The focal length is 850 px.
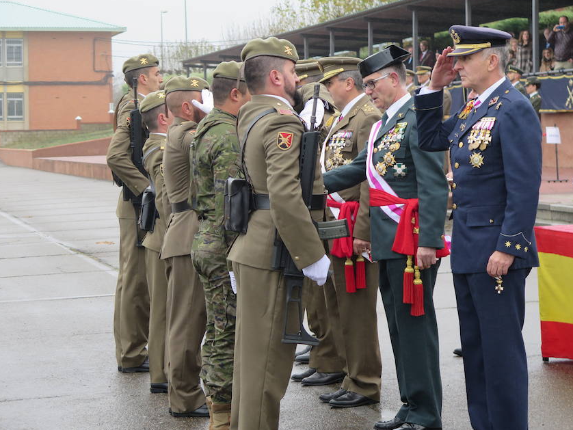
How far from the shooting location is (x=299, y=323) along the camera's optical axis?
388 centimetres

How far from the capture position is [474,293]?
388cm

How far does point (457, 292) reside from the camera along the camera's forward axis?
13.2ft

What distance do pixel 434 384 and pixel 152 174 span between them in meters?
2.20

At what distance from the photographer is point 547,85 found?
18814 mm

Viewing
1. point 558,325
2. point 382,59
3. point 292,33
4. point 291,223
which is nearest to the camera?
point 291,223

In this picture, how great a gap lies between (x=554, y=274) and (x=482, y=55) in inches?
90.9

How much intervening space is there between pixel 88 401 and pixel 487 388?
103 inches

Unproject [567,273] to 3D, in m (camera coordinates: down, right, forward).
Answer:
(0.38, 1.83, 5.53)

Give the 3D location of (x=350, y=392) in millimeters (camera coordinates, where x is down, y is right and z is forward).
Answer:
(1069, 386, 5104)

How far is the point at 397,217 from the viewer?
452 cm

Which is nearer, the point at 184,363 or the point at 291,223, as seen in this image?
the point at 291,223

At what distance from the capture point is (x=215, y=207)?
4.37 metres

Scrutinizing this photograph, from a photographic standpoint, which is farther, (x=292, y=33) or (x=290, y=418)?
(x=292, y=33)

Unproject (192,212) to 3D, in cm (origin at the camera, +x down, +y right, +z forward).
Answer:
(-2, -54, 488)

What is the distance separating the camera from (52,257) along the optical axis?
1179 cm

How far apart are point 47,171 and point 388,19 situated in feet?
52.6

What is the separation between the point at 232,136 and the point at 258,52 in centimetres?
55

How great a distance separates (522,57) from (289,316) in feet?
58.7

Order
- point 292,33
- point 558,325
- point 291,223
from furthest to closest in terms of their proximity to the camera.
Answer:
1. point 292,33
2. point 558,325
3. point 291,223

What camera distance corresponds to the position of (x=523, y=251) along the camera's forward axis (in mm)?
3680

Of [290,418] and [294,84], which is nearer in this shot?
[294,84]

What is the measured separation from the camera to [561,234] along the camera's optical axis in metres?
5.54
